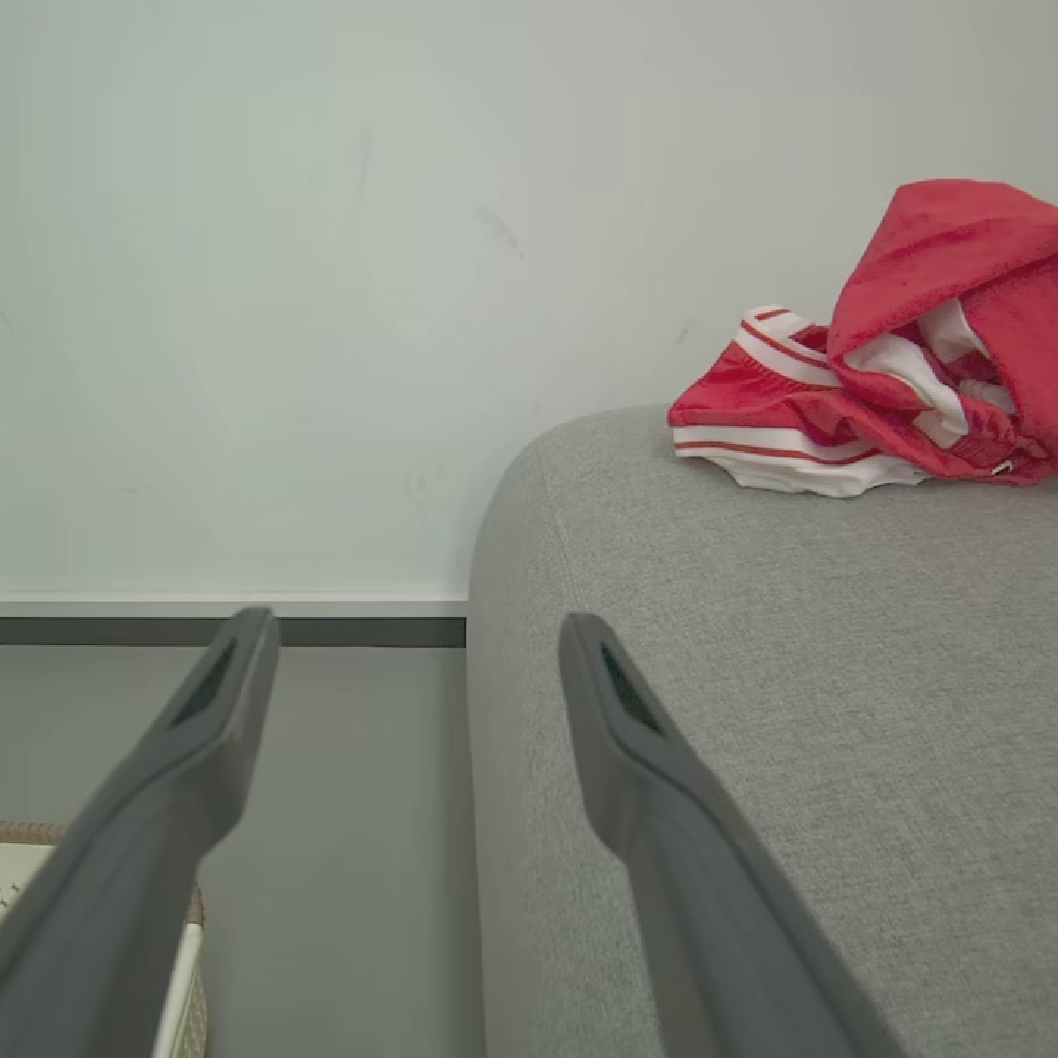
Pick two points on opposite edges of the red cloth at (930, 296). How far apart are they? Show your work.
Actual size: about 14.4 cm
Endpoints: (925, 183), (938, 476)
Size in the image = sqrt((938 - 925)^2 + (476 - 183)^2) = 293 px
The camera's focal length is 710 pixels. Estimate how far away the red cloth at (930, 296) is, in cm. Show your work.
Depth = focal length * actual size / size in the image = 710 * 14.4 / 293 = 34.9 cm
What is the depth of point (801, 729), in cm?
24.5
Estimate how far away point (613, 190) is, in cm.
54.9
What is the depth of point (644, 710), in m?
0.088
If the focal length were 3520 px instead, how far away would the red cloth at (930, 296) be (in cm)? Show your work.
Depth = focal length * actual size / size in the image = 3520 * 14.4 / 293 = 173.0 cm
